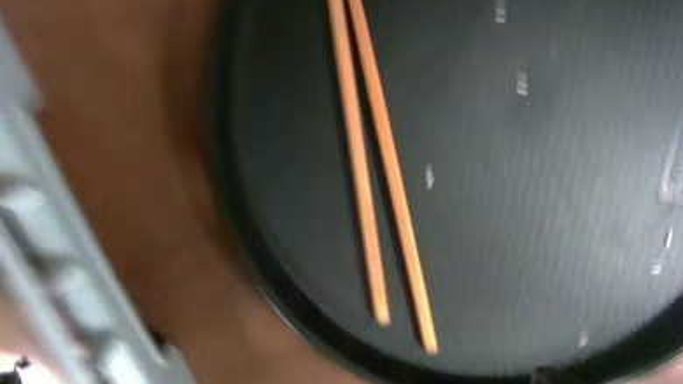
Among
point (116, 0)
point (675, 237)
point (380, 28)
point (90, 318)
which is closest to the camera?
point (90, 318)

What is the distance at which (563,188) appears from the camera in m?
0.344

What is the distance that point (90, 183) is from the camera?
0.953 feet

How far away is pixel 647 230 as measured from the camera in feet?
1.184

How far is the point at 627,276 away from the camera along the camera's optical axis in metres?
0.365

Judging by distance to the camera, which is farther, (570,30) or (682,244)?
(682,244)

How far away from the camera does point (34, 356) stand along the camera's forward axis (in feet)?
0.683

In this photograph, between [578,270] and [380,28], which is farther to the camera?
[578,270]

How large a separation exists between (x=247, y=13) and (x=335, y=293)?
0.161 metres

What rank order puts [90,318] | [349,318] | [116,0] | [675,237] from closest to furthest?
[90,318]
[116,0]
[349,318]
[675,237]

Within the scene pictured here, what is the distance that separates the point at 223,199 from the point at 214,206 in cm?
1.7

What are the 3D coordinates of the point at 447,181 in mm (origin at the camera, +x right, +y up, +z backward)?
(58, 6, -329)

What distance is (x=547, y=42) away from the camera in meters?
0.325

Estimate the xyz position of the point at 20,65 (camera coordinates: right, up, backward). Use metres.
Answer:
(-0.162, 0.064, -0.272)

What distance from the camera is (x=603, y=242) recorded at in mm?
357

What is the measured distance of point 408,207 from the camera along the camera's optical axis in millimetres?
327

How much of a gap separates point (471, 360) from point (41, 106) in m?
0.286

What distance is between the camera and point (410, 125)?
318 millimetres

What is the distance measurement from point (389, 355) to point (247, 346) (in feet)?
0.277

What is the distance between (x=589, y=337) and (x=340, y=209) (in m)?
0.180

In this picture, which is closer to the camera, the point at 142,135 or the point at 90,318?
the point at 90,318

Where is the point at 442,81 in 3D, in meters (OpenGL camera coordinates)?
(0.054, 0.060, -0.317)

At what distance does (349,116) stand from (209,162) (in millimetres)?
79
